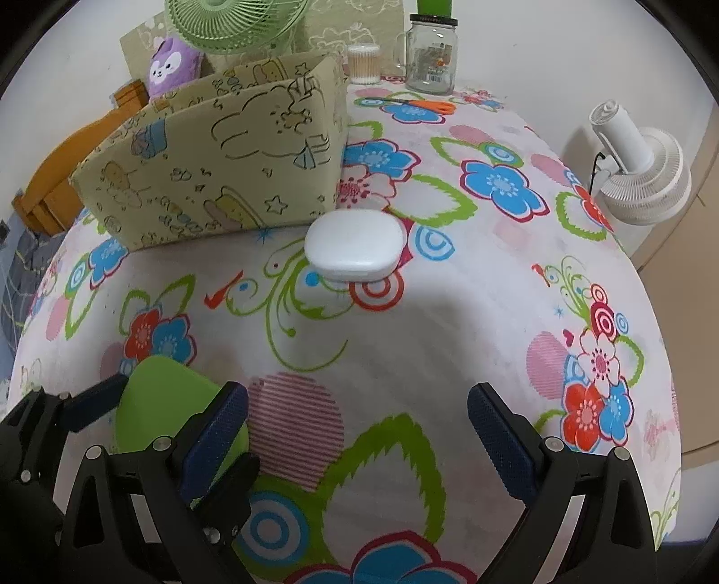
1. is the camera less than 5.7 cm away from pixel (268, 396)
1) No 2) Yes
1) No
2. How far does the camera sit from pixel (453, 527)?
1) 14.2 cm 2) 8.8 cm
2) 8.8 cm
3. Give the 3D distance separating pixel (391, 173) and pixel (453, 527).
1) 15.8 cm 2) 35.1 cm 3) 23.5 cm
3) 23.5 cm
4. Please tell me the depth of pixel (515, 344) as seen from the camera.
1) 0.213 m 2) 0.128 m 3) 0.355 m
2) 0.128 m
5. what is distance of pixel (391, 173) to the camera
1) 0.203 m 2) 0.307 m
1) 0.203 m
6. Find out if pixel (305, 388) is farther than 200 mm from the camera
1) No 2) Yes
1) No
